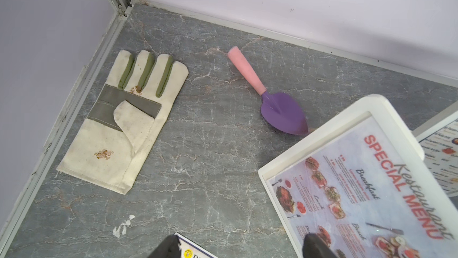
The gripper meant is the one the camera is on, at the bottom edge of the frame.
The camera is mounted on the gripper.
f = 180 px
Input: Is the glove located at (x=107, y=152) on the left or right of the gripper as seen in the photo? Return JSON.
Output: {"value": "left"}
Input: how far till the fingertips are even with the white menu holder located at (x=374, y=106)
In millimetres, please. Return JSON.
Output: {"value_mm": 93}
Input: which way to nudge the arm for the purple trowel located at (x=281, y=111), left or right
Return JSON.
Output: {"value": "right"}
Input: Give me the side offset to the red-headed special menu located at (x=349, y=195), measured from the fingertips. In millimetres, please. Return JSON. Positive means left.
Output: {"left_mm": -121}
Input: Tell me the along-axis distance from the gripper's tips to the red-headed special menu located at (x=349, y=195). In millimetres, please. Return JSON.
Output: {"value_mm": 89}
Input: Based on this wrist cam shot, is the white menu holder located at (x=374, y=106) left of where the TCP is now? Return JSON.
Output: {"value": false}
